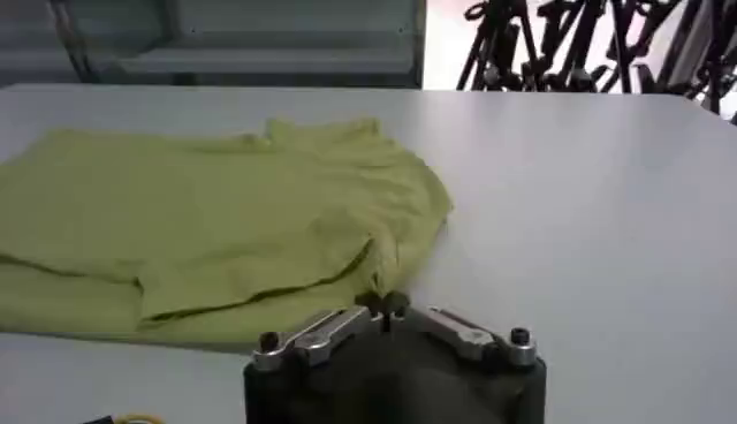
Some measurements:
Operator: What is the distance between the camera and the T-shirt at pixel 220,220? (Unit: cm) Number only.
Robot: 34.5
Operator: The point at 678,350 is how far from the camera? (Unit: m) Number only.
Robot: 0.232
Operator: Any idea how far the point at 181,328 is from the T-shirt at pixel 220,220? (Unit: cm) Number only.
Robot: 12.4
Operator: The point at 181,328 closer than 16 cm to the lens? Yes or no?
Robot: No
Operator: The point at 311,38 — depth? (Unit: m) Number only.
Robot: 1.298
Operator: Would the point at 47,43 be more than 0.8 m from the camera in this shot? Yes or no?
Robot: Yes
